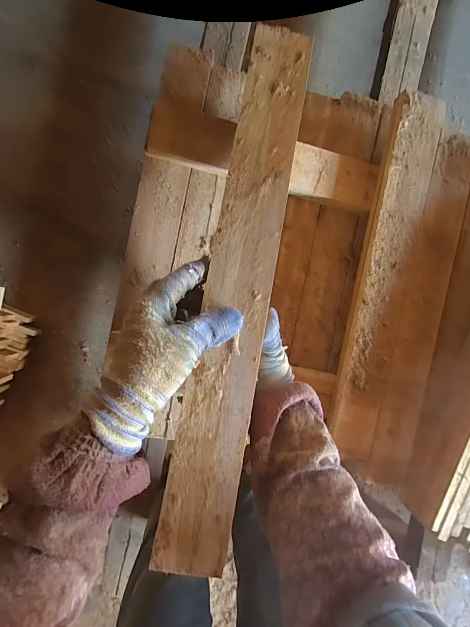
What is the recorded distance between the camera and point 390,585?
246 millimetres

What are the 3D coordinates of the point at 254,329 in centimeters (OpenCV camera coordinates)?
(1.8, 1.5, 29.6)

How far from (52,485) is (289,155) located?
339 millimetres

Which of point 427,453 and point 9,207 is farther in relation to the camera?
point 9,207

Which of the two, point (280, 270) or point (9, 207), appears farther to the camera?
point (9, 207)

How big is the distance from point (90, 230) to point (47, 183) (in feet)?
0.589

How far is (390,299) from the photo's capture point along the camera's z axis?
17.53 inches

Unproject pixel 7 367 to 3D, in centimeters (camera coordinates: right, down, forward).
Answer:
(-60.3, 14.4, 86.1)

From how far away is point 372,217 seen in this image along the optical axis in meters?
0.454

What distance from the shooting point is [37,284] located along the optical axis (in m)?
0.944

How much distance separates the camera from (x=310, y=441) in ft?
1.082

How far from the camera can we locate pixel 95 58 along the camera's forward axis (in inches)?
39.08

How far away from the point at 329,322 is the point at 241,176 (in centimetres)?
26.6

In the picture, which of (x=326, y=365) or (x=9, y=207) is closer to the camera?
(x=326, y=365)

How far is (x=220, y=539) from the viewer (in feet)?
0.899

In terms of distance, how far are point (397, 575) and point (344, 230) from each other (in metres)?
0.408

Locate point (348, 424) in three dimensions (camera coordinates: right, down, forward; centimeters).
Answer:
(15.6, 15.2, 44.5)

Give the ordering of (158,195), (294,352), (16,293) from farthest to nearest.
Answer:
(16,293) → (294,352) → (158,195)

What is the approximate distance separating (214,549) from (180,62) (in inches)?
22.57

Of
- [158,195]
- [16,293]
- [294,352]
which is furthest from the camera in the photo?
[16,293]

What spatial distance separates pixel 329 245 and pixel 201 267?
0.259 metres

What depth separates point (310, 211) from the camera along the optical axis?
481 mm

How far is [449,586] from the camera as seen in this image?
1422 mm
